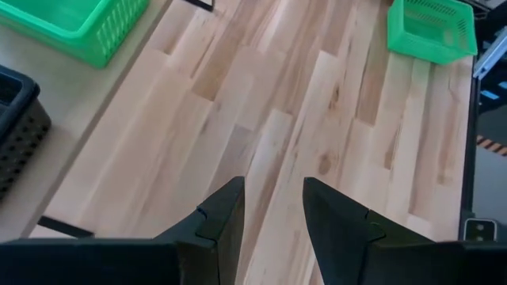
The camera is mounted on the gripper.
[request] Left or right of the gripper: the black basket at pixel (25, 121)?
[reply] left
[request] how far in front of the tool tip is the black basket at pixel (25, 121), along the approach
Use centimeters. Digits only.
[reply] 5.9
